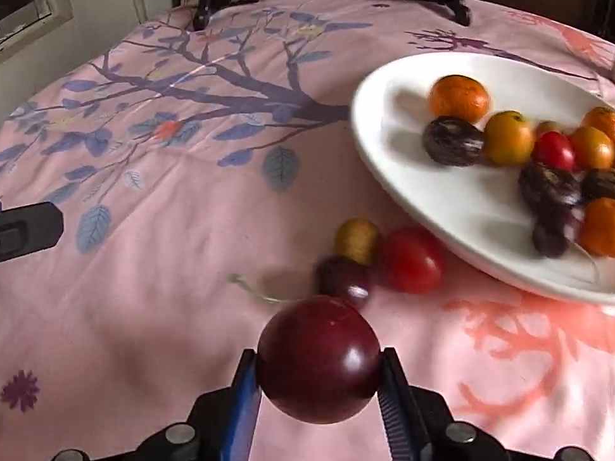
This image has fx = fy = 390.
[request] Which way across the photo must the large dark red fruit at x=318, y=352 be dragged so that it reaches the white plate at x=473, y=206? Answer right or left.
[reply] Right.
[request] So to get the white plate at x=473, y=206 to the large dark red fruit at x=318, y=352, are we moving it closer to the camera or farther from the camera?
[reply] Closer.
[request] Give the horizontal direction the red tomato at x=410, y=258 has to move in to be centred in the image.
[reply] Left.
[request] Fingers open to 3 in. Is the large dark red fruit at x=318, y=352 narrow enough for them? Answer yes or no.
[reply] Yes.
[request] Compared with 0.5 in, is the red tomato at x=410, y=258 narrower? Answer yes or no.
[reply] No.
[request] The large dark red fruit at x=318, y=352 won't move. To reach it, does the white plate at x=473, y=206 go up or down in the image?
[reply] Down.
